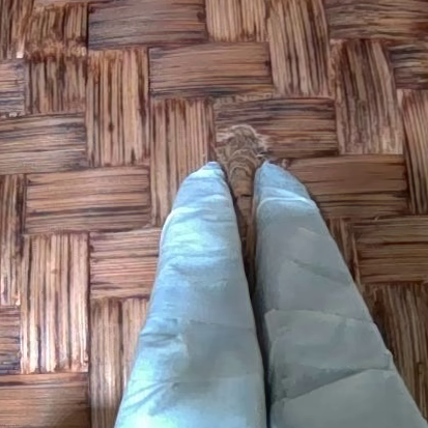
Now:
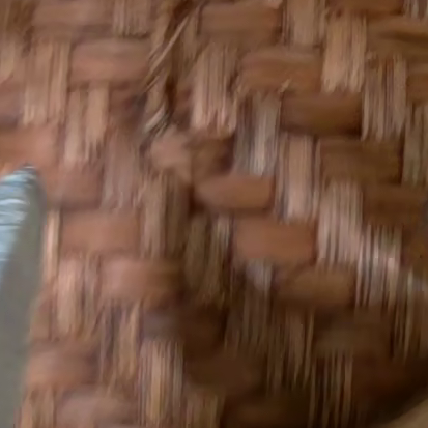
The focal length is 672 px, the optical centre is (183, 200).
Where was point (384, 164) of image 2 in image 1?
out of view
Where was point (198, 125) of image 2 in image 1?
hidden
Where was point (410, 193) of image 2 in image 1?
out of view
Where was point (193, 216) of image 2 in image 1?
out of view
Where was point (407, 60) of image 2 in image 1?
out of view
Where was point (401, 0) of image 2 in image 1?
out of view
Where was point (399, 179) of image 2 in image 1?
out of view
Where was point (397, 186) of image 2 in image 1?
out of view
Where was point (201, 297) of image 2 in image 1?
out of view
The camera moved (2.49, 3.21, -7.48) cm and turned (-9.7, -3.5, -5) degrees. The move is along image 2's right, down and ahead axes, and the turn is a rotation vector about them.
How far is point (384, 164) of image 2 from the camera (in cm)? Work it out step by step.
In image 1: out of view, so can't triangulate
Depth ≈ 20.4 cm
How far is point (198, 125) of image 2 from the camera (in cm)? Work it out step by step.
In image 1: hidden, so can't triangulate
Depth ≈ 20.5 cm
